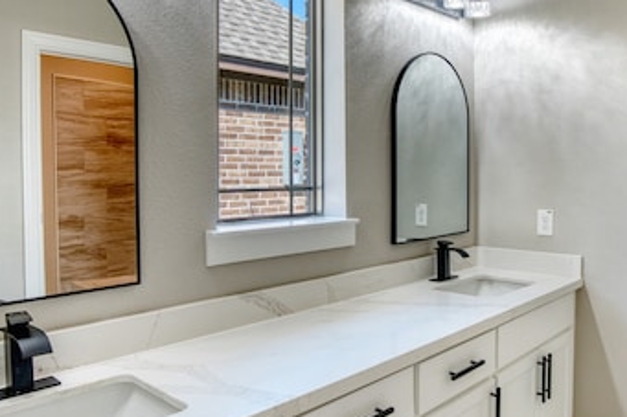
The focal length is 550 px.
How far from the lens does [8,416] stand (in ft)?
4.09

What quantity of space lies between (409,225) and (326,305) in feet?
1.90

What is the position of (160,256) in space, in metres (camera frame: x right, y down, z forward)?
(-0.42, 0.13, 1.61)

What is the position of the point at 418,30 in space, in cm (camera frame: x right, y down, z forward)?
(47, -79, 239)

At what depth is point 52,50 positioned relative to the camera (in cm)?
140

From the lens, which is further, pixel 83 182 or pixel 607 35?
pixel 607 35

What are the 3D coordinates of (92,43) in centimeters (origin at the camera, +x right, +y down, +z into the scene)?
(-55, -42, 146)

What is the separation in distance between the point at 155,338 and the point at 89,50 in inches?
30.7

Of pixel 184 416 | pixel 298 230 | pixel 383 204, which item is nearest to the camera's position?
pixel 184 416

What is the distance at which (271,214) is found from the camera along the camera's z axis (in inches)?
79.8

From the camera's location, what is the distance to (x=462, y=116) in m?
2.65

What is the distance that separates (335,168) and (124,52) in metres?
0.89

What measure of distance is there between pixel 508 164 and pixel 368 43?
99cm

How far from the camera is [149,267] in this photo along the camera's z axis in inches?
62.5

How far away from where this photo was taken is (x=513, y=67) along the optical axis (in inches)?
102

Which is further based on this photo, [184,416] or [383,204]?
[383,204]

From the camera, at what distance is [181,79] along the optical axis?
1.62 metres

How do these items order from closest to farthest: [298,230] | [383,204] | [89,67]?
[89,67] < [298,230] < [383,204]

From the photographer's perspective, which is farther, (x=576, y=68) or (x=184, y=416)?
(x=576, y=68)

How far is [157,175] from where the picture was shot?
159cm

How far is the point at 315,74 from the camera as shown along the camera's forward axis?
2.15m

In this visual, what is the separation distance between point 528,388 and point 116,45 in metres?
1.85

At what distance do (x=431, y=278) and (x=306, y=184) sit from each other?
2.49ft
